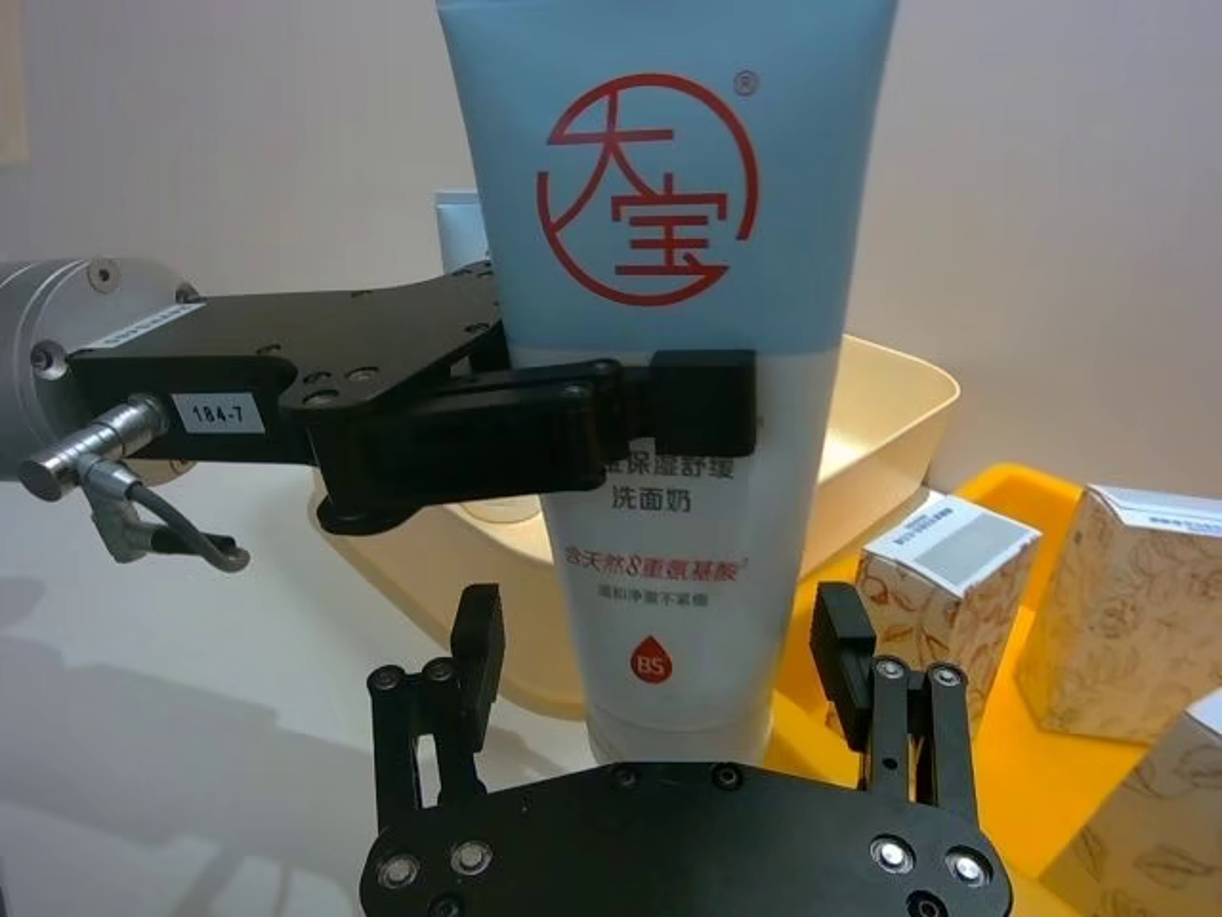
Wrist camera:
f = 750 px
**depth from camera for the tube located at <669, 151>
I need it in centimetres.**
Estimated at 11.2 cm.

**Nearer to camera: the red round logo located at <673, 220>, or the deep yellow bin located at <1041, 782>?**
I'd say the red round logo.

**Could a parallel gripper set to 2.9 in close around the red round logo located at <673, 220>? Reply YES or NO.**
YES.

